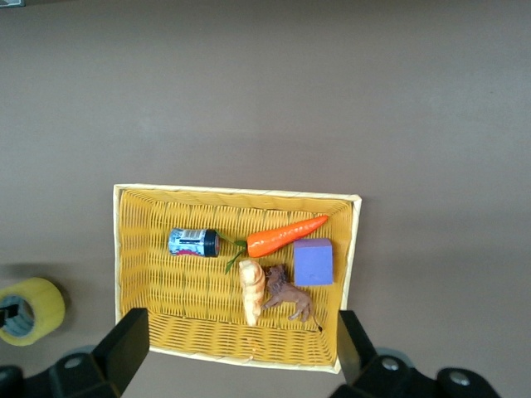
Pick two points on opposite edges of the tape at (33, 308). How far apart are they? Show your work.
Actual size ~ 11.7 cm
Edge pixels: (32, 278), (32, 343)
Size in pixels = 343 - 278 = 65 px
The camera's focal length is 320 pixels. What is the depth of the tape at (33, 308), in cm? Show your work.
Depth = focal length * actual size / size in pixels = 320 * 11.7 / 65 = 57.6 cm
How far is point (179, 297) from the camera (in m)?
0.595
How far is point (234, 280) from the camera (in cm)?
57.8
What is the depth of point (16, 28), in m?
0.570
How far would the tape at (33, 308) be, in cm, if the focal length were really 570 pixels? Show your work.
Depth = focal length * actual size / size in pixels = 570 * 11.7 / 65 = 102.6 cm
